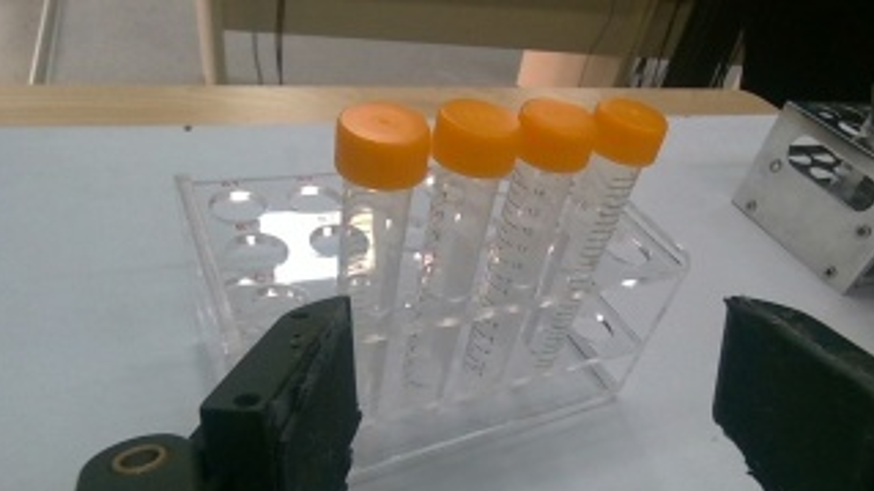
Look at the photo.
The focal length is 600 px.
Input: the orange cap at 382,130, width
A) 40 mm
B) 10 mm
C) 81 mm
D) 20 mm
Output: D
